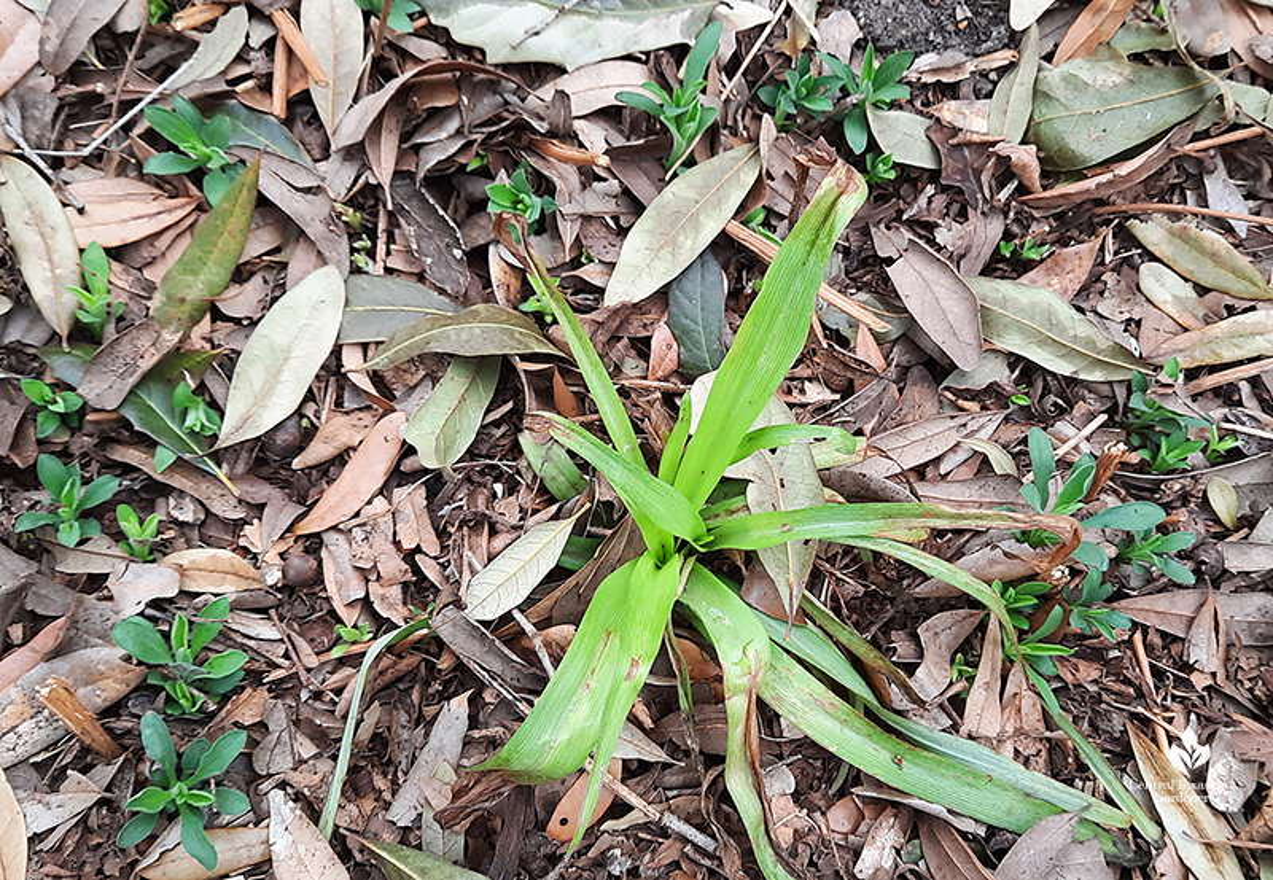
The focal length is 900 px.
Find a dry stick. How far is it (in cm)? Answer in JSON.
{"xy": [823, 290], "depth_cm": 39.3}
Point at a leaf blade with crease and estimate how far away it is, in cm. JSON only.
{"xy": [465, 336], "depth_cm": 36.4}
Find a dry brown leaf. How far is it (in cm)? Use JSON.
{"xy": [1184, 813], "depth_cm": 36.1}
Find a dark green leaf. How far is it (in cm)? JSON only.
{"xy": [699, 314], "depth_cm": 38.6}
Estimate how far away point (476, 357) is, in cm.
37.9
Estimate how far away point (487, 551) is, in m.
0.37
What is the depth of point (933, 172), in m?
0.42
